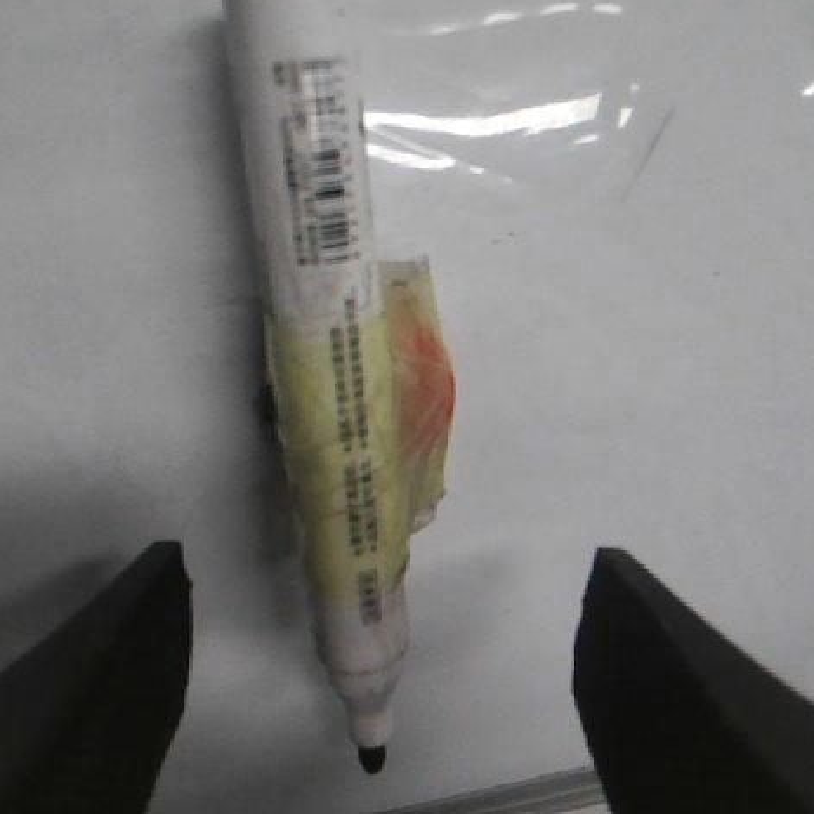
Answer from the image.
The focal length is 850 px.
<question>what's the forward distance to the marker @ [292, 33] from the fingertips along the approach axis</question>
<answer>1.0 cm</answer>
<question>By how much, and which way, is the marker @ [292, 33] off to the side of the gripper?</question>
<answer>Left: 1.1 cm</answer>
